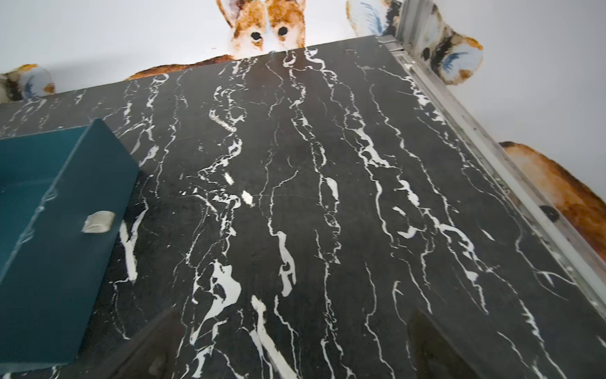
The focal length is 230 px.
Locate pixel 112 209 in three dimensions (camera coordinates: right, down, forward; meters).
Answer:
(-0.186, 0.018, 0.219)

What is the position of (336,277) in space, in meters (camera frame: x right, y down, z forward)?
(0.026, 0.066, 0.187)

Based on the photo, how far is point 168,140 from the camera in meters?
0.291

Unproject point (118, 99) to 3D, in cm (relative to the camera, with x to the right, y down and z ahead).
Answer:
(-29.3, -13.4, 35.5)

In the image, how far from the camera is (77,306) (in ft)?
0.566

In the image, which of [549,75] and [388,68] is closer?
[549,75]

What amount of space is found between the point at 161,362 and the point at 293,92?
311 mm

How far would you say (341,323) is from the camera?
17.0 cm

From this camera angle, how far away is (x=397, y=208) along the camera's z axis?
21.8 centimetres

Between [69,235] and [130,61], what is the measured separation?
0.355m

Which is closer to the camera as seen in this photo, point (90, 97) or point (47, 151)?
point (47, 151)

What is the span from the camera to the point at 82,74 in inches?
15.68

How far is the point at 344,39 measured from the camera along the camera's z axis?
15.87 inches

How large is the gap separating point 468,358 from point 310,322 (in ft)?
0.400

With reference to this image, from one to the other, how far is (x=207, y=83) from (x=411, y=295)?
0.374 metres

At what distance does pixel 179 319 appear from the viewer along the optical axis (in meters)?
0.178

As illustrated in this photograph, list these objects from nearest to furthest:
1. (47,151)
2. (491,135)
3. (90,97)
(47,151) → (491,135) → (90,97)

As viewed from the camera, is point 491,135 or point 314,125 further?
point 491,135

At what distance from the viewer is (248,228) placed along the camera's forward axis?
0.709ft

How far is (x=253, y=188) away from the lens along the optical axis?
0.789ft

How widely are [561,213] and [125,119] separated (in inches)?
21.37

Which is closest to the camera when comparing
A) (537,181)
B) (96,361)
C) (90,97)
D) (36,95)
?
(96,361)

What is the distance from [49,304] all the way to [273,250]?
0.518ft
